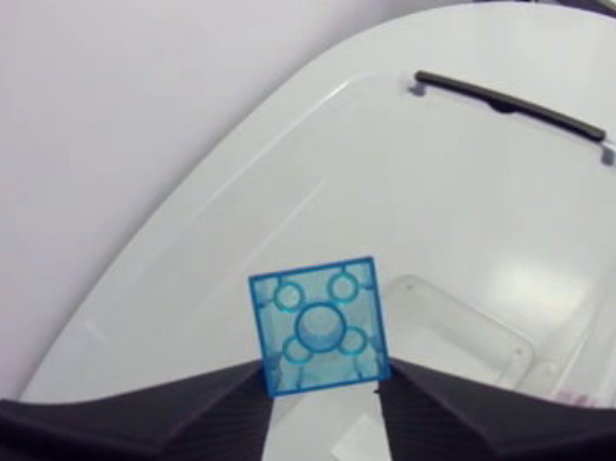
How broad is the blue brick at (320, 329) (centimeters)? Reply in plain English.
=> The estimated width of the blue brick at (320, 329) is 3.3 cm.
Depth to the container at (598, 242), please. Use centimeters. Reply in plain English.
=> Relative to the camera, the container at (598, 242) sits at a depth of 29.2 cm.
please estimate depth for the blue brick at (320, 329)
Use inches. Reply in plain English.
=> The estimated depth of the blue brick at (320, 329) from the camera is 3.9 in.
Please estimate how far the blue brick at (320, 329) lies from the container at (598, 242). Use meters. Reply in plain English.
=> The Euclidean distance from the blue brick at (320, 329) to the container at (598, 242) measures 0.320 m.
